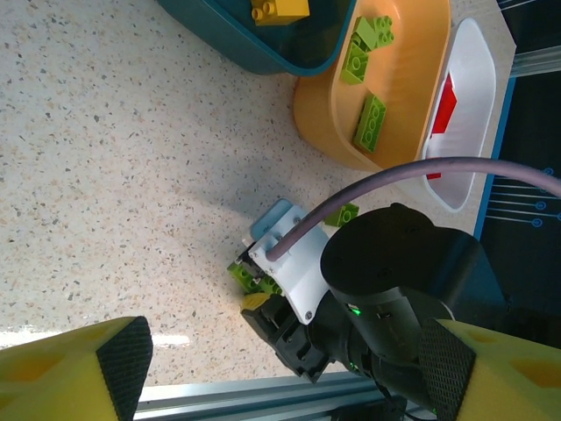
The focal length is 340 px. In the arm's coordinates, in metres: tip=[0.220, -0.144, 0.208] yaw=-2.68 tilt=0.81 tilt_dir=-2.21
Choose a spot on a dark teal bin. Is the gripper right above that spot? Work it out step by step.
Dark teal bin: at (301, 48)
Going straight down, the gripper lands at: (93, 229)
Gap right in the picture ≈ 0.172 m
Gap up in the picture ≈ 0.149 m
Picture right, in the arm's axes = (cos(yaw), sin(yaw)) = (cos(-2.68), sin(-2.68)) = (-0.895, -0.445)
Picture up, in the arm's axes = (-sin(yaw), cos(yaw)) = (0.445, -0.895)
Move = gap right × picture right + gap up × picture up = 0.172 × (-0.895, -0.445) + 0.149 × (0.445, -0.895) = (-0.088, -0.210) m
Goal = tip + move = (0.220, -0.144) + (-0.088, -0.210) = (0.132, -0.354) m
Length of the move = √((-0.088)² + (-0.210)²) = 0.228 m
Lined up (within 0.02 m)? 0.228 ≥ 0.02, so no
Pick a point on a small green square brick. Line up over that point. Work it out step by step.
Small green square brick: at (353, 70)
Going straight down, the gripper lands at: (93, 229)
Gap right in the picture ≈ 0.256 m
Gap up in the picture ≈ 0.145 m
Picture right, in the arm's axes = (cos(yaw), sin(yaw)) = (cos(-2.68), sin(-2.68)) = (-0.895, -0.445)
Picture up, in the arm's axes = (-sin(yaw), cos(yaw)) = (0.445, -0.895)
Move = gap right × picture right + gap up × picture up = 0.256 × (-0.895, -0.445) + 0.145 × (0.445, -0.895) = (-0.165, -0.244) m
Goal = tip + move = (0.220, -0.144) + (-0.165, -0.244) = (0.055, -0.388) m
Length of the move = √((-0.165)² + (-0.244)²) = 0.295 m
Lined up before moving (within 0.02 m)? 0.295 ≥ 0.02, so no
